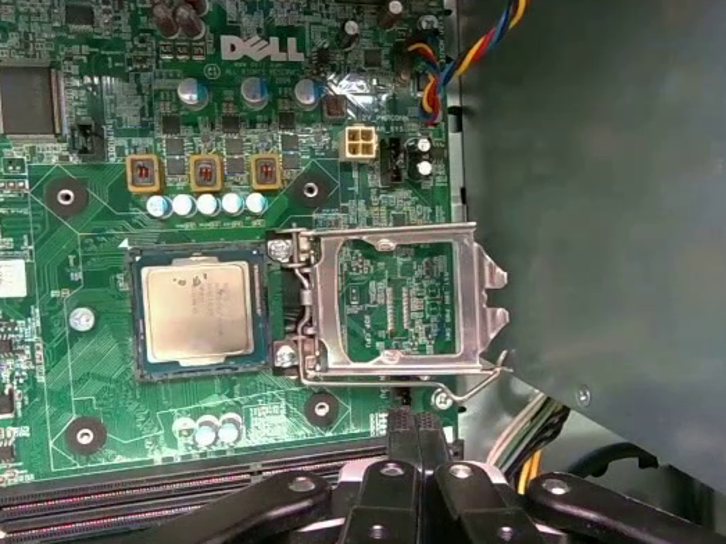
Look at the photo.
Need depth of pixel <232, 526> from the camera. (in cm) ~9.3 cm
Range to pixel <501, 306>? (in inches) ~7.1 in
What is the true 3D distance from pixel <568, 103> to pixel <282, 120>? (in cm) ~9.2 cm
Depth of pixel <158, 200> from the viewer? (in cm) ~17.0 cm
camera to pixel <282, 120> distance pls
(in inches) ~7.2 in
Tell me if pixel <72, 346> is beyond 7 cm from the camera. yes
